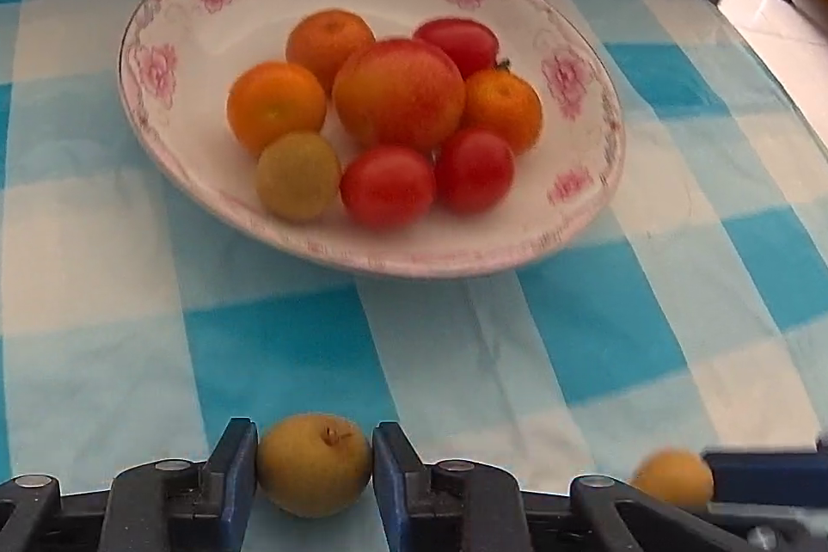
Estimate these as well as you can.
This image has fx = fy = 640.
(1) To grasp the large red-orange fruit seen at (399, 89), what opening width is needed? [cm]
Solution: Around 4.4 centimeters, I'd say.
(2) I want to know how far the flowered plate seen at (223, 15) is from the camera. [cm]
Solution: 24.3 centimeters from the camera.
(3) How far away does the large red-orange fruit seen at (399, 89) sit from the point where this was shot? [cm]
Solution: Close to 19.7 centimeters.
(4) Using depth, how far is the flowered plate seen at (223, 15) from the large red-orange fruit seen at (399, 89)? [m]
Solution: My estimate is 0.093 meters.
